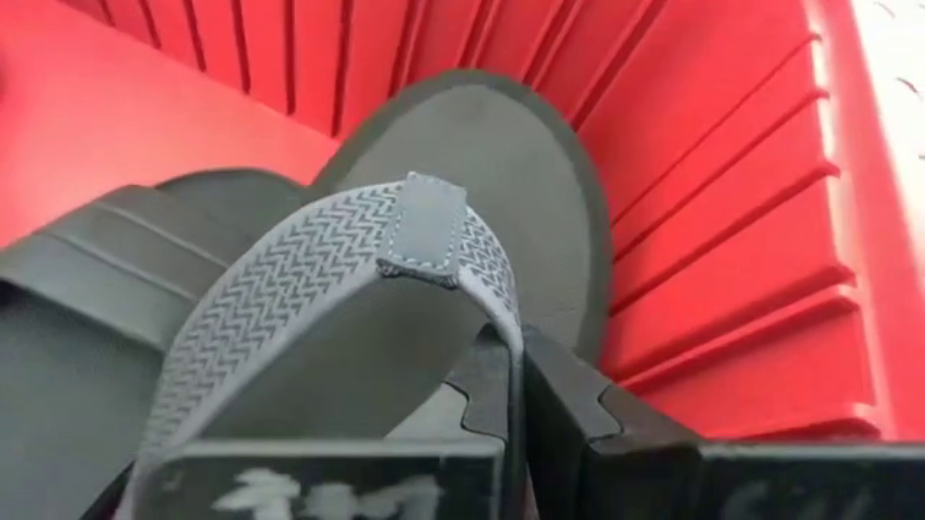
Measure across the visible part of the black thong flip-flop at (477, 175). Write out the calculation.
Actual size ≈ 10.2 cm
Edges: (376, 113), (610, 257)
Size in pixels = √((610 - 376)² + (257 - 113)²) = 275 px
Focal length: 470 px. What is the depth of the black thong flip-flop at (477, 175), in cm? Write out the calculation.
Distance = focal length · actual size / size in pixels = 470 · 10.2 / 275 = 17.4 cm
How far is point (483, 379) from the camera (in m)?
0.075
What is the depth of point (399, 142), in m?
0.174
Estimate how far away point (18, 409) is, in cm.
17.1
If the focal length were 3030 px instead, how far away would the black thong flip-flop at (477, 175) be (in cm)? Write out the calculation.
Distance = focal length · actual size / size in pixels = 3030 · 10.2 / 275 = 112.4 cm
